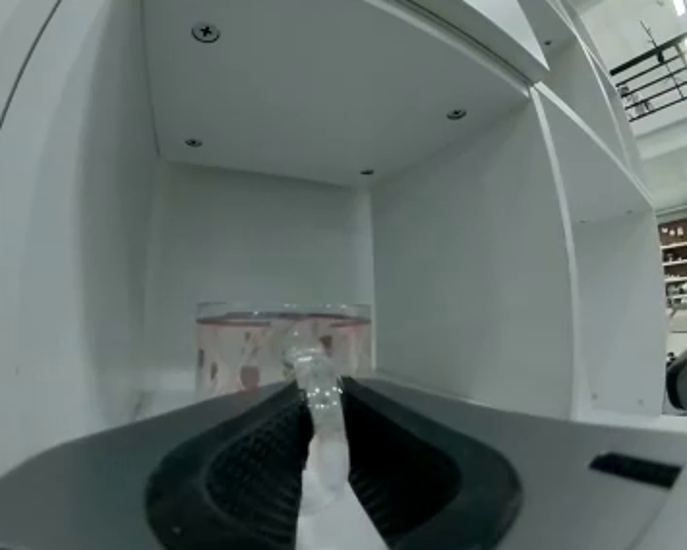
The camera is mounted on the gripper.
**Question:** Is pixel column 180, row 380 less than 0.2 meters out from the lens?
**Answer:** Nope

**Question:** Give me the depth of pixel column 513, row 370.
**Answer:** 0.205 meters

**Question:** At what distance from the camera does pixel column 417, row 148 appear?
**Answer:** 0.255 meters

**Question:** Camera-to-pixel column 521, row 107 range?
**Answer:** 0.183 meters

**Question:** Distance of pixel column 393, row 396 from camera < 0.077 meters?
**Answer:** Nope

**Question:** What's the camera's distance to pixel column 291, row 115?
**Answer:** 0.196 meters

**Question:** Tell me the distance between pixel column 202, row 134 and pixel column 417, row 148.
**Answer:** 0.195 meters

**Question:** Let me check the distance from pixel column 513, row 370 to pixel column 180, row 380.
**Answer:** 0.290 meters

